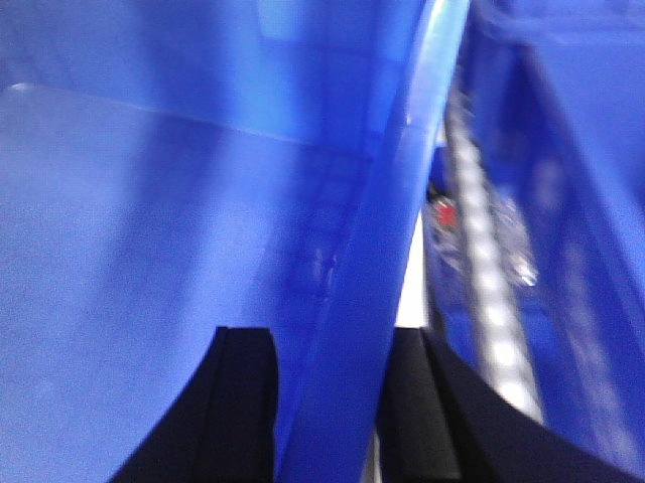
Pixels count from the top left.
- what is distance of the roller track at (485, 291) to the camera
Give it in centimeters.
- 42.1 centimeters from the camera.
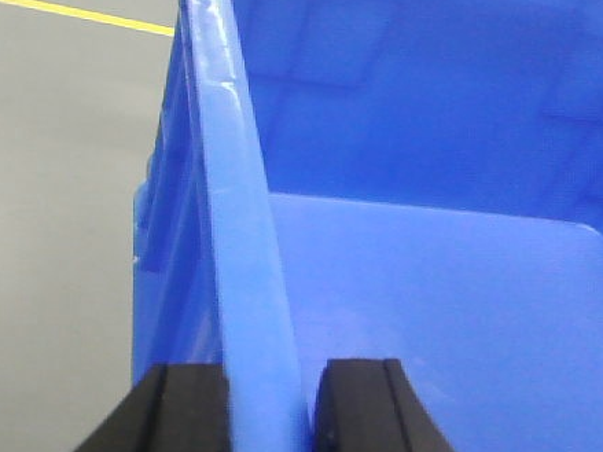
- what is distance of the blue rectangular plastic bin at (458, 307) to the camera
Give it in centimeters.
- 38.9 centimeters from the camera.
